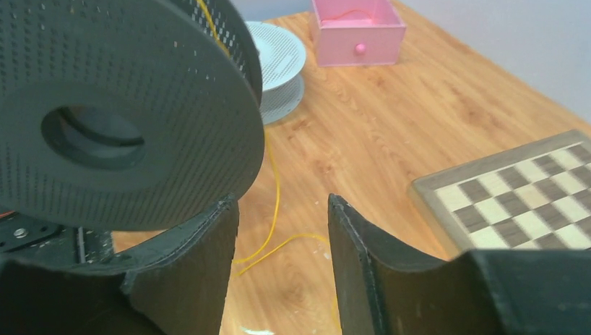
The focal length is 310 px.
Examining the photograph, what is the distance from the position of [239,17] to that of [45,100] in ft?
0.380

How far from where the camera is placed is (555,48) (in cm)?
50.0

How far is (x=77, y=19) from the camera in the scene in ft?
0.413

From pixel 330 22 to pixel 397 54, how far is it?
0.176m

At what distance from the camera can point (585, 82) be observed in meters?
0.481

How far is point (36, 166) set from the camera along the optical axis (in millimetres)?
186

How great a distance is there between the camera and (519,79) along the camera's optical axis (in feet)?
1.853

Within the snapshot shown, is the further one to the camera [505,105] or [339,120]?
[505,105]

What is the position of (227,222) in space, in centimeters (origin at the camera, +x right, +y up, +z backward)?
(-2.7, -2.2, -12.2)

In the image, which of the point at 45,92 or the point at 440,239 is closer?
the point at 45,92

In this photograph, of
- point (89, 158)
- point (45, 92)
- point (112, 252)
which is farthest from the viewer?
point (112, 252)

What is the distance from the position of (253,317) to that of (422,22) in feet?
2.262

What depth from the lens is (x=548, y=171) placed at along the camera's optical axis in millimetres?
402

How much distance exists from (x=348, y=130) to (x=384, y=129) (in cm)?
5.6

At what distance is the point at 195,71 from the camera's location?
150 millimetres

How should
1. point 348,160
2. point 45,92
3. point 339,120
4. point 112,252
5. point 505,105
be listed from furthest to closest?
1. point 505,105
2. point 339,120
3. point 348,160
4. point 112,252
5. point 45,92

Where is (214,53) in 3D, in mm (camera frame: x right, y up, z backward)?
(-38, 53, -145)

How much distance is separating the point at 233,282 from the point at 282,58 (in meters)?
0.324

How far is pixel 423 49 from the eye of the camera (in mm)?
621

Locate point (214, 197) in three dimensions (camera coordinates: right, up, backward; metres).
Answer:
(-0.059, -0.022, -0.228)

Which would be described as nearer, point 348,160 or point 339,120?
point 348,160

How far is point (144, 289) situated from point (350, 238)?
0.177ft

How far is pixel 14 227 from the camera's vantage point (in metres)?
0.353
